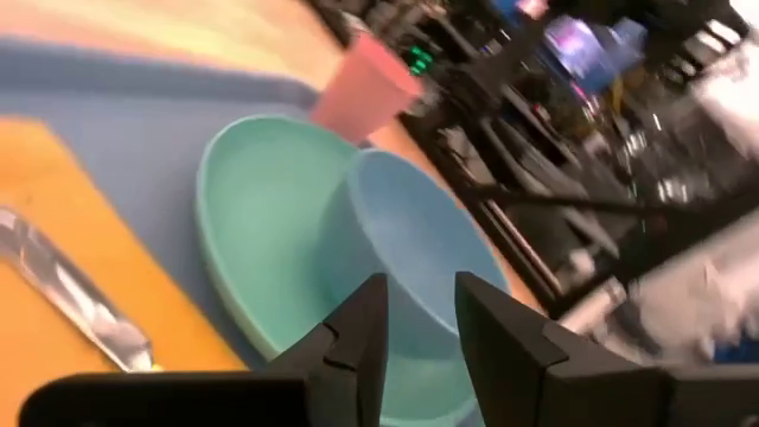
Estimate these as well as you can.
1. Report fingertip-to-knife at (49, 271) range. [m]
0.147 m
